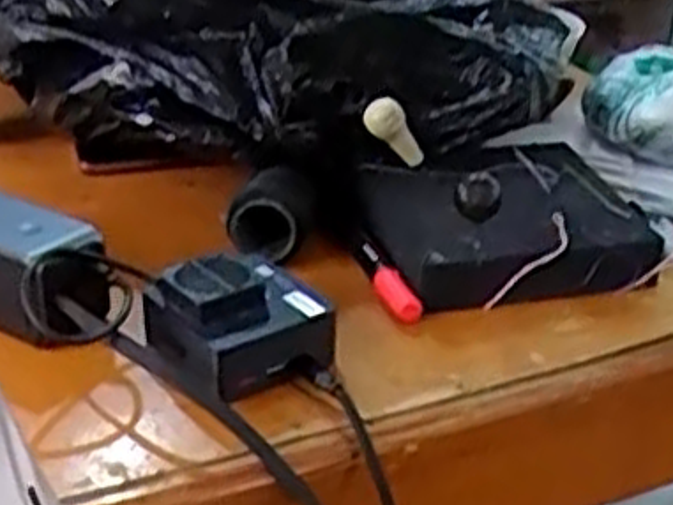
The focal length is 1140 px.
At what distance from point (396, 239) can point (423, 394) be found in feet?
0.464

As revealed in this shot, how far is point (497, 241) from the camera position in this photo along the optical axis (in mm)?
656

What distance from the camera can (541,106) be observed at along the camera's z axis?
768 millimetres

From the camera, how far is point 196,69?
710 millimetres

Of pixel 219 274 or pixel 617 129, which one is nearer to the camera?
pixel 219 274

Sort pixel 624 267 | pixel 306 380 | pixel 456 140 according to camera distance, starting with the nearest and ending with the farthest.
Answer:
pixel 306 380 → pixel 624 267 → pixel 456 140

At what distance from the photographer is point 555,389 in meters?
0.584

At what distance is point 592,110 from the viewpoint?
2.795 ft

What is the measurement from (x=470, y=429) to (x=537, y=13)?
47.6 centimetres

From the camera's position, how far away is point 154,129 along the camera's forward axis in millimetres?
715

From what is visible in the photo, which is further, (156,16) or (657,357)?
(156,16)

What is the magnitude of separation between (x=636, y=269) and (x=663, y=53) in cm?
29.3

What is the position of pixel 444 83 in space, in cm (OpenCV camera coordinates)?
(7.6, -11.9, 80.2)

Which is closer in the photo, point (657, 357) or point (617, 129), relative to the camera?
point (657, 357)

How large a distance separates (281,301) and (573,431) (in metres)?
0.168

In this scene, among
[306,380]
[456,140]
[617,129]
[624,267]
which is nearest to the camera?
[306,380]

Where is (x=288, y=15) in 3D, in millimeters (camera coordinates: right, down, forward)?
(-31, -154, 742)

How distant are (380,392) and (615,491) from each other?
180mm

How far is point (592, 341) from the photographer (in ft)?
1.984

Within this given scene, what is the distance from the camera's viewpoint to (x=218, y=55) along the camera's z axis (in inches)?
28.45

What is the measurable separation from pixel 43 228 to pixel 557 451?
0.297m

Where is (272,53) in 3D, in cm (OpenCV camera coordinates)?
(-3.9, -12.3, 71.1)

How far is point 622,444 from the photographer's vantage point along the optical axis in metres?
0.622
